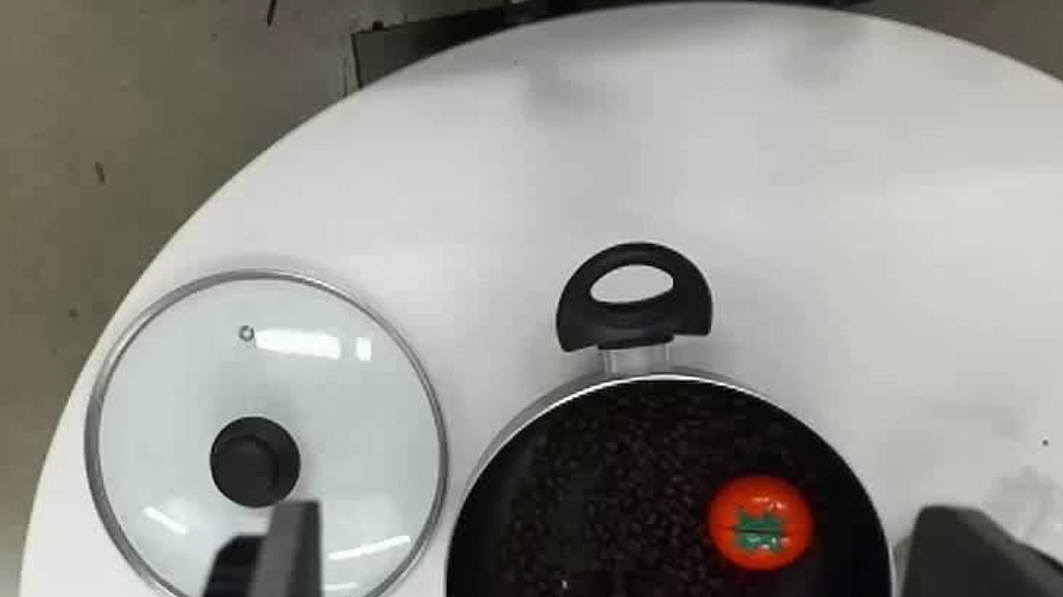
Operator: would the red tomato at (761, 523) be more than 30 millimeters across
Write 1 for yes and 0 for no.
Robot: 1
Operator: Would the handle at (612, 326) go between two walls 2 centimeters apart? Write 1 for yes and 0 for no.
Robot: 0
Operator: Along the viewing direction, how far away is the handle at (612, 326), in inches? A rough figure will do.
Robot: ~23 inches
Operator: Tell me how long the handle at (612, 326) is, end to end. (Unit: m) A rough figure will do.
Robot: ~0.08 meters
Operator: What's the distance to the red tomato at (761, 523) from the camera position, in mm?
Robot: ~655 millimeters
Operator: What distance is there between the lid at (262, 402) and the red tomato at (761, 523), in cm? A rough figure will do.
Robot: ~34 centimeters
